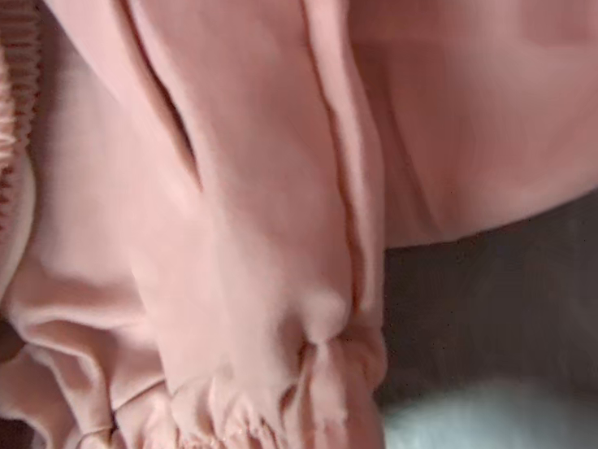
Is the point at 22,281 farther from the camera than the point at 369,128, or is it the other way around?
the point at 22,281
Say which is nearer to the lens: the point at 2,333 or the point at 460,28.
the point at 460,28
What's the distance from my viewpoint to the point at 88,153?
approx. 127 millimetres
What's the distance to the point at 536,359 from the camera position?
approx. 116 millimetres
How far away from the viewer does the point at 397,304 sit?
approx. 130 millimetres
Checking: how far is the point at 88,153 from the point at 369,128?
approx. 66 millimetres
